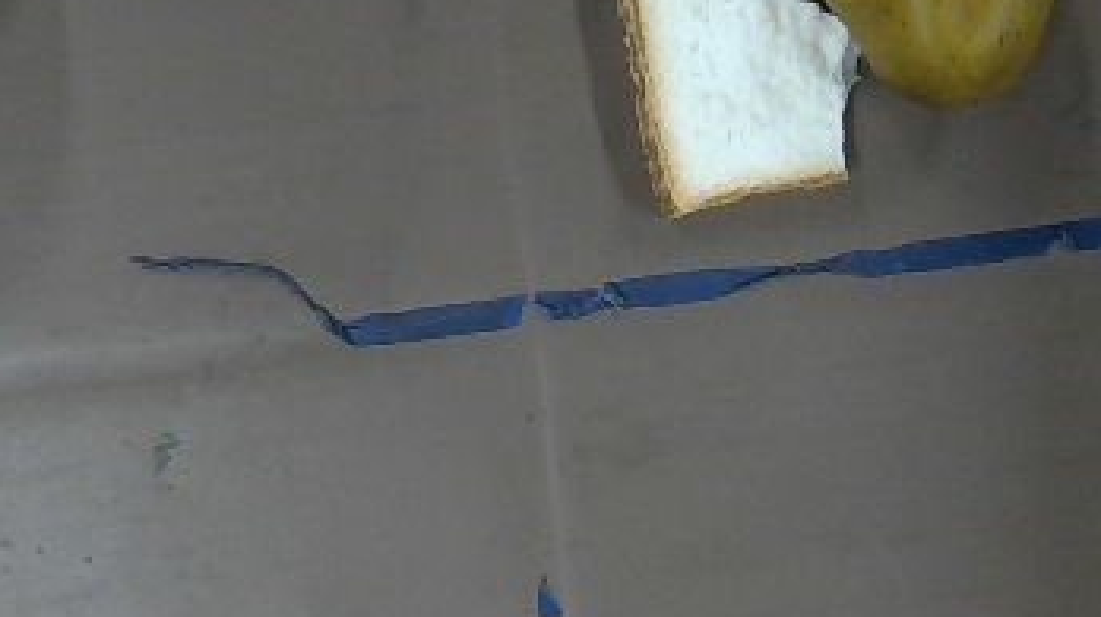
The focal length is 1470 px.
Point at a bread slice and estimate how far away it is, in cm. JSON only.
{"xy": [738, 64], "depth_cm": 45.4}
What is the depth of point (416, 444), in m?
0.474
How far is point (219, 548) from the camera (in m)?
0.473
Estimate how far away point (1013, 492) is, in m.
0.483
